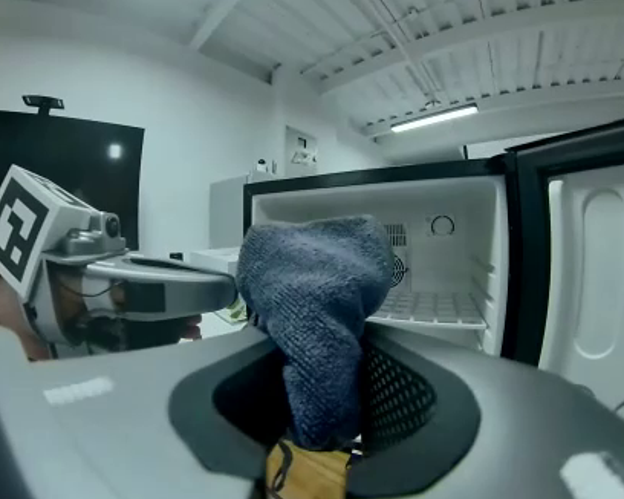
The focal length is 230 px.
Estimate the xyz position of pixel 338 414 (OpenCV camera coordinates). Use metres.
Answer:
(0.009, 0.062, 0.080)

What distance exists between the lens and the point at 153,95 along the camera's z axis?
4.561ft

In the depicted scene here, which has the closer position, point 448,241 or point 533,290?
point 533,290

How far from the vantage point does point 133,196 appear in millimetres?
1146

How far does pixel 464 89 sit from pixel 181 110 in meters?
3.308

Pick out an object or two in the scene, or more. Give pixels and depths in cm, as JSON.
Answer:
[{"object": "blue cloth", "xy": [318, 305], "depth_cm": 8.3}]

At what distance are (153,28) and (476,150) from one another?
4188 mm

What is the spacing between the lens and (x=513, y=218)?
0.564 feet

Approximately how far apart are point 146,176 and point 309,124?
179.2cm

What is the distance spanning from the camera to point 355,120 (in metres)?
3.353

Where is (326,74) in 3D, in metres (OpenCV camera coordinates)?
(0.141, -2.069, 2.260)

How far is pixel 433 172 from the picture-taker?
246mm

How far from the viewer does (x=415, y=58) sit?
62.69 inches

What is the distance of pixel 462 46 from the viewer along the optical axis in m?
1.318

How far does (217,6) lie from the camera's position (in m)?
1.100

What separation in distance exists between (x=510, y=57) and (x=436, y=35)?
3.191 ft

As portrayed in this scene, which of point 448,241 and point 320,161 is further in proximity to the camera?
point 320,161

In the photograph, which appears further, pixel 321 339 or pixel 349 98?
pixel 349 98
